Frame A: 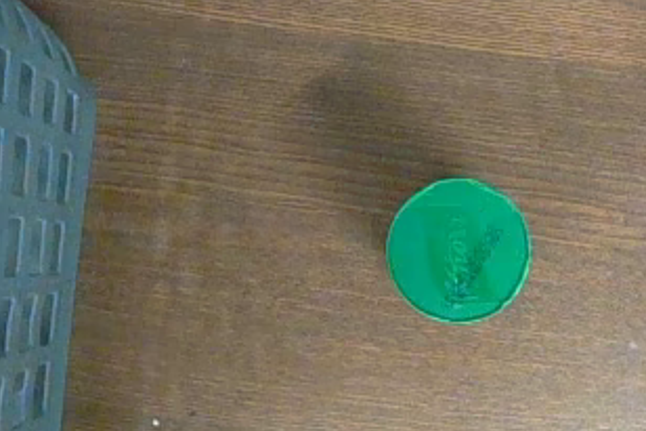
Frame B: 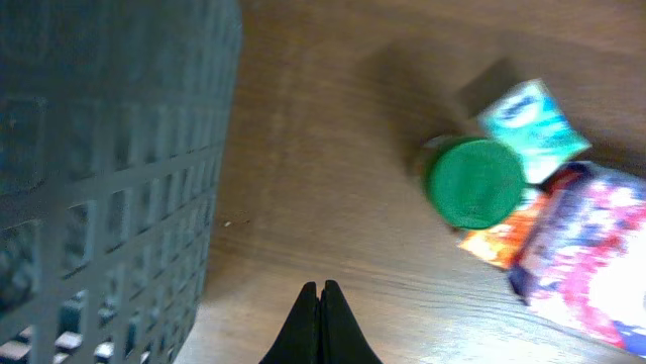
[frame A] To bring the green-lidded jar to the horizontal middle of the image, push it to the left.
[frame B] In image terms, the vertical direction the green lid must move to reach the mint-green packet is up.
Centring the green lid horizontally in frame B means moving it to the left.
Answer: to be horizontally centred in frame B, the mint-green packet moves left.
